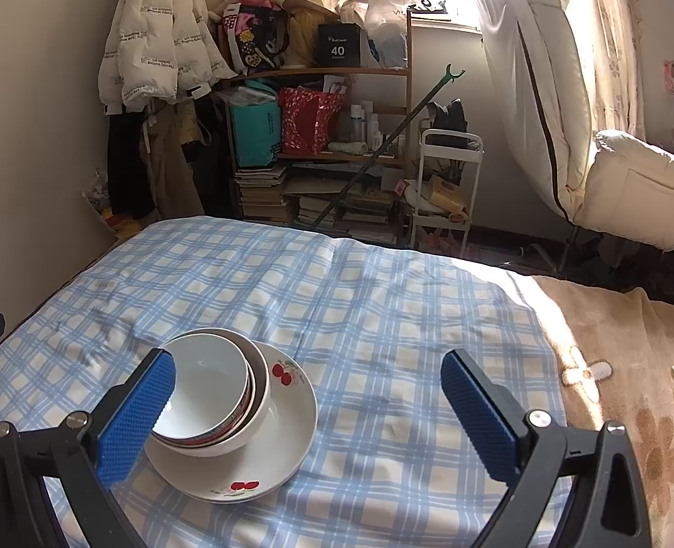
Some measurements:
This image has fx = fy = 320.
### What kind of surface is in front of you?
A flat surface covered with checked cloth

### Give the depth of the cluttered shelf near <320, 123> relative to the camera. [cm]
103.6

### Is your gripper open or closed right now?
My gripper is open, with its two fingers spread wide apart.

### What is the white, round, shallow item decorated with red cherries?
A plate

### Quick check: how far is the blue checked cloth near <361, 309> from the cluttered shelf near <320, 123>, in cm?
83.6

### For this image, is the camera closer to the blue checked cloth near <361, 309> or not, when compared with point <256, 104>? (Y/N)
Y

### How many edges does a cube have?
Twelve

